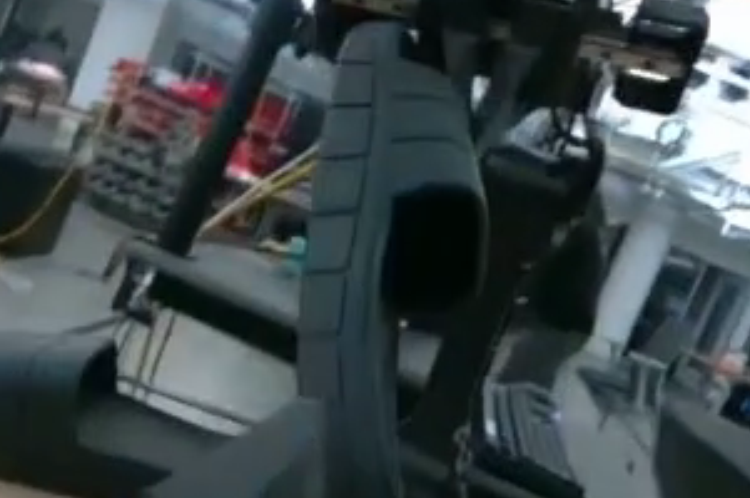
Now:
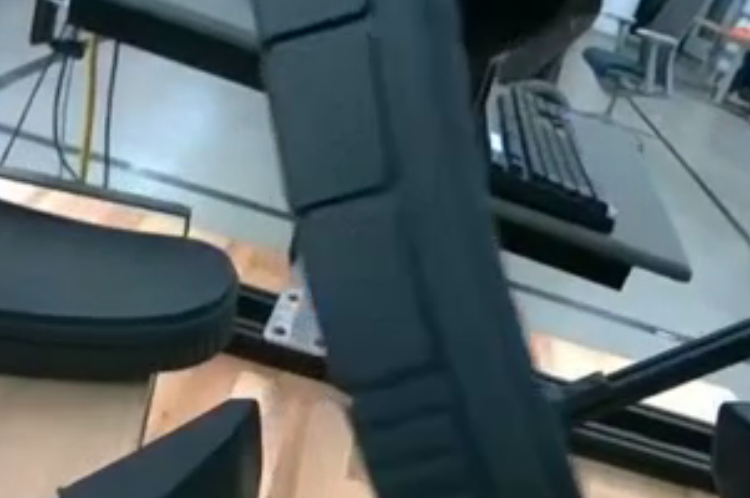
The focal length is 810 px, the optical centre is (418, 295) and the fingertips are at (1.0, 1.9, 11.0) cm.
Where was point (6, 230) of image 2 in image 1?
[151, 422]
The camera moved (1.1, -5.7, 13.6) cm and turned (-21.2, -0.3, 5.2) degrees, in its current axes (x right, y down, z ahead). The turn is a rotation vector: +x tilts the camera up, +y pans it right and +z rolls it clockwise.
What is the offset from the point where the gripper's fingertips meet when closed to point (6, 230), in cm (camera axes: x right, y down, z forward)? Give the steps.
Same point in image 1: (151, 422)
Lens distortion: small
Corrected for the turn = (151, 422) rotated by (21.2, 0.3, -5.2) degrees = (153, 143)
Disparity in x = 153 - 6 = 147 px
Pixels from centre = 153 - 418 = -265 px
Depth = (focal length * move right - pixels from centre * move ahead) / disparity = (810 * 1.1 - (-265) * 13.6) / 147 = (891 - (-3604)) / 147 = 4495 / 147 = 30.6 cm
Right of the camera: about -15.8 cm
Down from the camera: about -2.5 cm
Offset = (right, down, depth) - fingertips = (-15.8, -2.5, 30.6) - (1.0, 1.9, 11.0) = (-16.8, -4.4, 19.6) cm
Is that point where the fingertips would close? no
